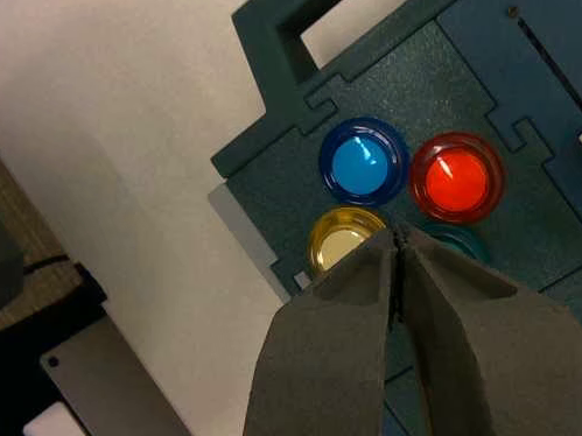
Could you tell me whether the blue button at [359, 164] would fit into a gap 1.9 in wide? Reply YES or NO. YES
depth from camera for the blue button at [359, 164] About 17.6 cm from the camera.
